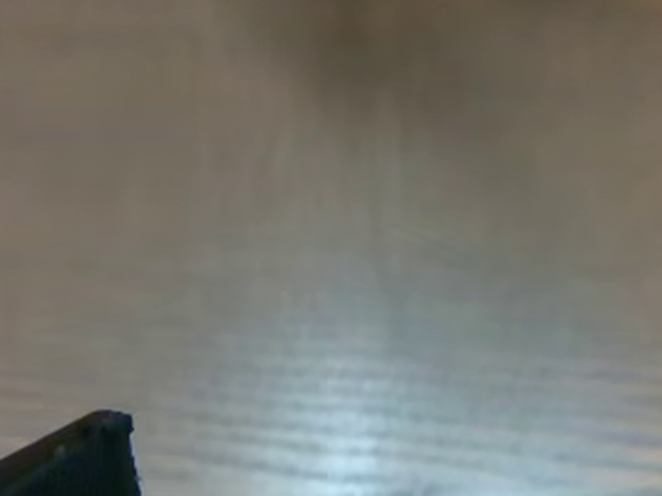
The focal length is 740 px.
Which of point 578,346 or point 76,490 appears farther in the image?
point 578,346

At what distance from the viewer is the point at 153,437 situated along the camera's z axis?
0.289 metres

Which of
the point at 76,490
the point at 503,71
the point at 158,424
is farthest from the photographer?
the point at 158,424

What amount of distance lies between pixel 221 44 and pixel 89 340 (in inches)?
4.56

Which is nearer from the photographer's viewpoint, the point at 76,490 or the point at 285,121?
the point at 76,490

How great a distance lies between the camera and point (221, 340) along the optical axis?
0.928ft

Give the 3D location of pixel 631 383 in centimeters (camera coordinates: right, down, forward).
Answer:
(11.3, 5.2, 26.7)

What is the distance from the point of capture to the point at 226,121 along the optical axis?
275mm

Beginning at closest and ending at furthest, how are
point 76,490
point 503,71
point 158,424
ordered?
1. point 76,490
2. point 503,71
3. point 158,424

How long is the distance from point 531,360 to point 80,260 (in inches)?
6.56

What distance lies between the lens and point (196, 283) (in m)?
0.282

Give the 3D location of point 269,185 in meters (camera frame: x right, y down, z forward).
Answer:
(-0.021, -0.023, 0.275)

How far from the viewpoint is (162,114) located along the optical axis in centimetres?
27.7

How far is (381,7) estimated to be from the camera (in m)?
0.264

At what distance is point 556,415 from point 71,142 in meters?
0.202

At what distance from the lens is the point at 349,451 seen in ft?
0.923

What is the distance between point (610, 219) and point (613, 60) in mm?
59

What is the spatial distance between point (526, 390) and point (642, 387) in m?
0.044

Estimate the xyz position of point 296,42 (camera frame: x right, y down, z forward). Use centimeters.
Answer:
(-1.2, -7.4, 26.9)

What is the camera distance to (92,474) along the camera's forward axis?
0.096 meters

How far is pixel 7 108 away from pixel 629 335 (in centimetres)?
23.9

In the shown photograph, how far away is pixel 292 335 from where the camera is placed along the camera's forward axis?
28.0 centimetres
